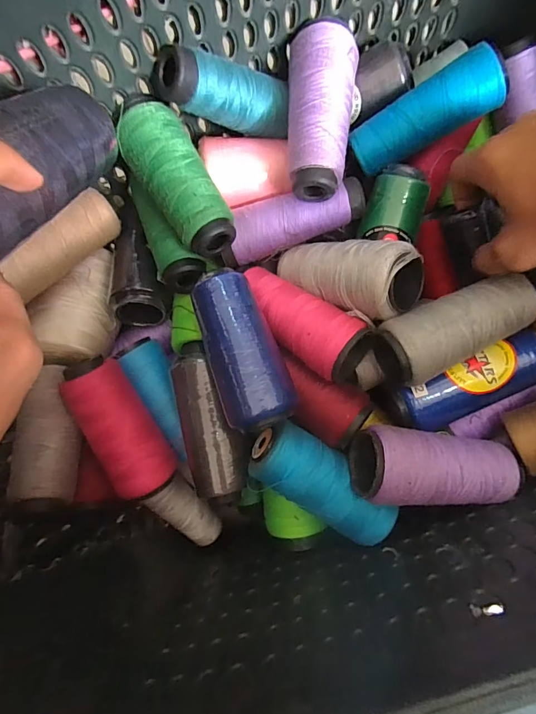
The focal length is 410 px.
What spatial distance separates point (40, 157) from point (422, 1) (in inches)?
12.34

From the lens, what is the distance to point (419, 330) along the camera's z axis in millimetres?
269

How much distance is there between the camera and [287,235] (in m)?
0.32

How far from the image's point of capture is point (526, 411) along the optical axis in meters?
0.30

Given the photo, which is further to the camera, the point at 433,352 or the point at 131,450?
the point at 131,450

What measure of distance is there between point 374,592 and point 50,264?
1.038ft

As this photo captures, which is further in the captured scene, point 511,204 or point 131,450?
point 131,450

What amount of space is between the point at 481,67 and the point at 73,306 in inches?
13.72

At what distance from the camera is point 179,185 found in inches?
10.88

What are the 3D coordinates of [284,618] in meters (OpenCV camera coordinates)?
(0.010, 0.159, 0.252)

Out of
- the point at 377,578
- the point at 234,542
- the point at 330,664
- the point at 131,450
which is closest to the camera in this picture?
the point at 330,664

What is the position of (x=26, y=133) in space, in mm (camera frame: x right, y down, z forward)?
(-105, -97, 181)

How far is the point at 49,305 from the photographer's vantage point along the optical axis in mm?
331

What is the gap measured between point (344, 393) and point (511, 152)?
0.18m

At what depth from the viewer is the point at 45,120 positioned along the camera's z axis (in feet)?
0.62

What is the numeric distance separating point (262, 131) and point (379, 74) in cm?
10.0

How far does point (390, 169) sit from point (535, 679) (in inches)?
12.71

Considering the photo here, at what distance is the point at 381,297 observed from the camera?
0.27 meters

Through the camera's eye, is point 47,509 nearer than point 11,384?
No

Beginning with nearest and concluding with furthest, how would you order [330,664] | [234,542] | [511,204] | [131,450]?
[330,664] → [511,204] → [131,450] → [234,542]

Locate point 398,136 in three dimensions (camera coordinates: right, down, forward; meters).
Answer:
(0.100, -0.168, 0.316)

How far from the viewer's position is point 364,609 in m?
0.24

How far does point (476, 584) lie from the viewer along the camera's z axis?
223 millimetres
